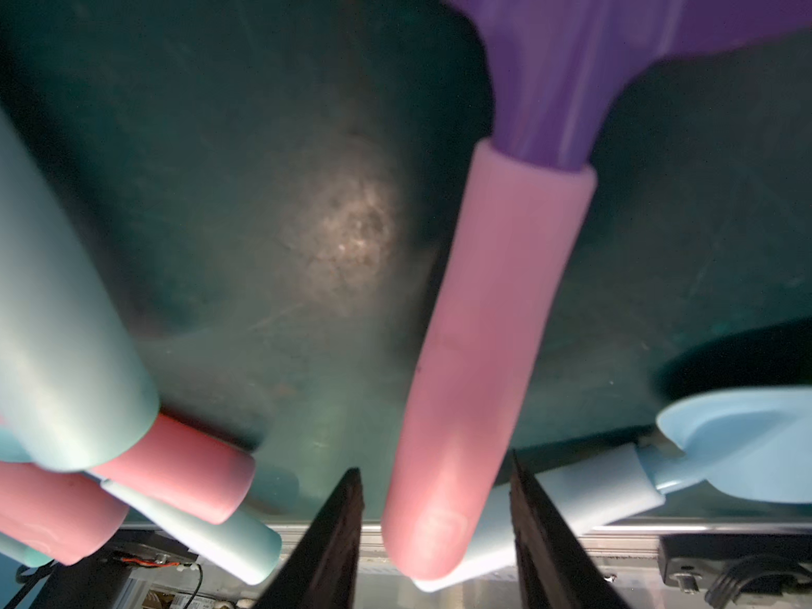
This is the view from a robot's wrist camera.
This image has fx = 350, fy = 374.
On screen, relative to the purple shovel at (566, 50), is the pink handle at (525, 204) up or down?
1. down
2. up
1.
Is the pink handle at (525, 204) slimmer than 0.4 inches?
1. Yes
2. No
2.
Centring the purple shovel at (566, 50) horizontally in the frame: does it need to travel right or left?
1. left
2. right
1.
